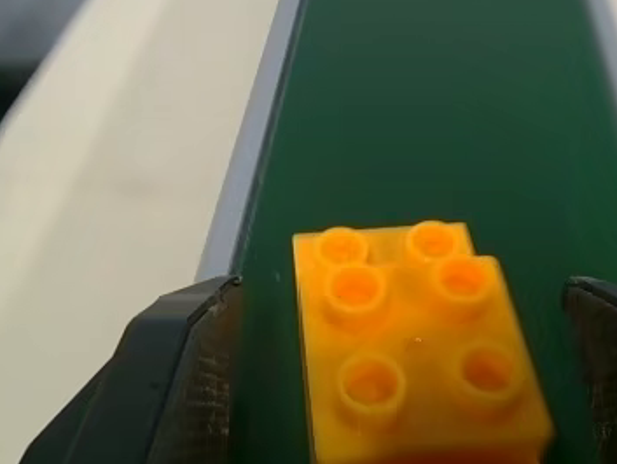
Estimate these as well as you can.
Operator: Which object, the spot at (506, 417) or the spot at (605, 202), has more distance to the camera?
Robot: The spot at (605, 202)
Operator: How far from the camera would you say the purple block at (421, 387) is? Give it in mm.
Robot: Purple block not found
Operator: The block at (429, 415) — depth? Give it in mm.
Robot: Roughly 87 millimetres
